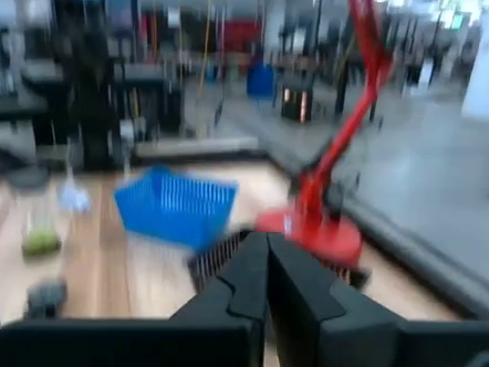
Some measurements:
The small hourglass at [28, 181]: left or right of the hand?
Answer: left
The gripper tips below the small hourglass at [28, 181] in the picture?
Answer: yes
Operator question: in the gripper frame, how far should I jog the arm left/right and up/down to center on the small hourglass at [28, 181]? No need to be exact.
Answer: left: 25 cm, down: 9 cm
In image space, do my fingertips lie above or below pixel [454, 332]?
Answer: above
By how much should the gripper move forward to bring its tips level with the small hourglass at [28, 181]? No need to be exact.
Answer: roughly 29 cm
